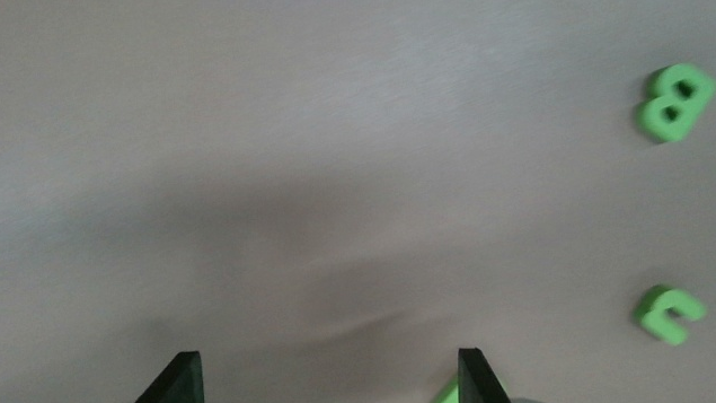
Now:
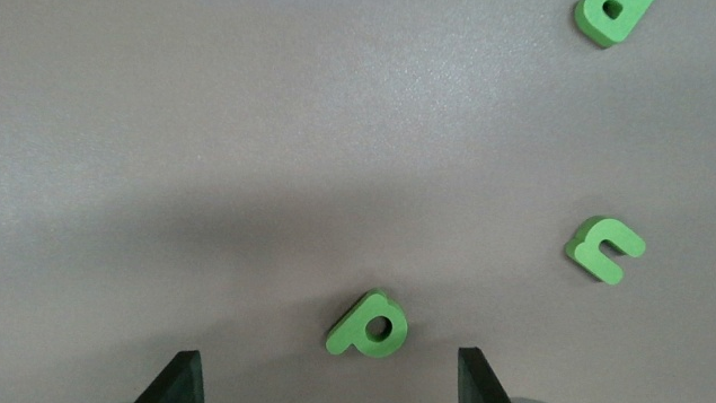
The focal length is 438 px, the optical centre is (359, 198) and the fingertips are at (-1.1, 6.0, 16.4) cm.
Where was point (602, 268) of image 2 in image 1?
[666, 330]
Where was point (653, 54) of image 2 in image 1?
[706, 151]
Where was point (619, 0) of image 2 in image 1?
[676, 106]
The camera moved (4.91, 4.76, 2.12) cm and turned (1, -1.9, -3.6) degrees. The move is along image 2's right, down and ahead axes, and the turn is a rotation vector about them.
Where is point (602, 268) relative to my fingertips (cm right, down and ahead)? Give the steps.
In image 1: (666, 330)
Lens distortion: small
Without the rotation = (666, 330) rotated by (-1, 1.9, 3.6) degrees = (681, 362)
Disparity in y = 362 - 268 = 94 px
Pixels from centre = 362 - 198 = 164 px
Depth = (focal length * move down - pixels from centre * move ahead) / disparity = (438 * 4.76 - 164 * 2.12) / 94 = (2084.88 - 347.68) / 94 = 1737.2 / 94 = 18.5 cm
Right of the camera = (x - centre x) * depth / focal length = (602 - 359) * 18.5 / 438 = 10.3 cm
Down from the camera = (y - centre y) * depth / focal length = (268 - 198) * 18.5 / 438 = 3.0 cm
From the fingertips = (right, down, depth) - fingertips = (10.3, 3.0, 18.5) - (-1.1, 6.0, 16.4) = (11.4, -3.0, 2.1) cm
Between the fingers? no
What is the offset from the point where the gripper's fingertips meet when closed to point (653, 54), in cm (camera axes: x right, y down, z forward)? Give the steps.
In image 1: (706, 151)
Lens distortion: small
Without the rotation = (706, 151) rotated by (-1, 1.9, 3.6) degrees = (732, 180)
Disparity in y = 180 - 54 = 126 px
Pixels from centre = 180 - 198 = -18 px
Depth = (focal length * move down - pixels from centre * move ahead) / disparity = (438 * 4.76 - (-18) * 2.12) / 126 = (2084.88 - (-38.16)) / 126 = 2123.04 / 126 = 16.8 cm
Right of the camera = (x - centre x) * depth / focal length = (653 - 359) * 16.8 / 438 = 11.3 cm
Down from the camera = (y - centre y) * depth / focal length = (54 - 198) * 16.8 / 438 = -5.5 cm
From the fingertips = (right, down, depth) - fingertips = (11.3, -5.5, 16.8) - (-1.1, 6.0, 16.4) = (12.4, -11.5, 0.4) cm
Between the fingers? no
